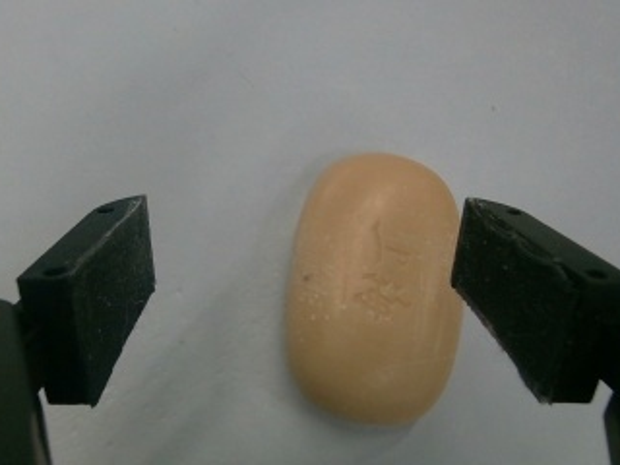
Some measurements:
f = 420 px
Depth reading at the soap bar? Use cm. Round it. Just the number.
13

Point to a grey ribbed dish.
Can't see any grey ribbed dish

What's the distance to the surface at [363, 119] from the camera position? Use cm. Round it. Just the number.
18

